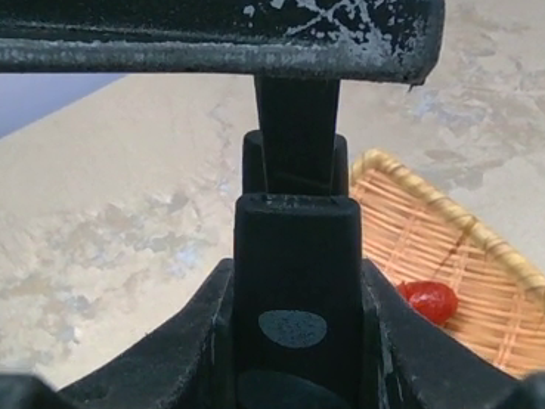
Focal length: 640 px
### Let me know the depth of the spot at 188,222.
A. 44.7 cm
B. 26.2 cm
A

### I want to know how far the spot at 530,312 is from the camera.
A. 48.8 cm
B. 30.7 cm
B

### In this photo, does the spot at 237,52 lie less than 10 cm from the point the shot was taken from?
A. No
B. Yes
B

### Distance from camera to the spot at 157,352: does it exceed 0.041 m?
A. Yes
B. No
A

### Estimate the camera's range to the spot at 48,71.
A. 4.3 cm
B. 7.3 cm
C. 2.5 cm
B

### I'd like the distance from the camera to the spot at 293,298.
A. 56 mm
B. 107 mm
B

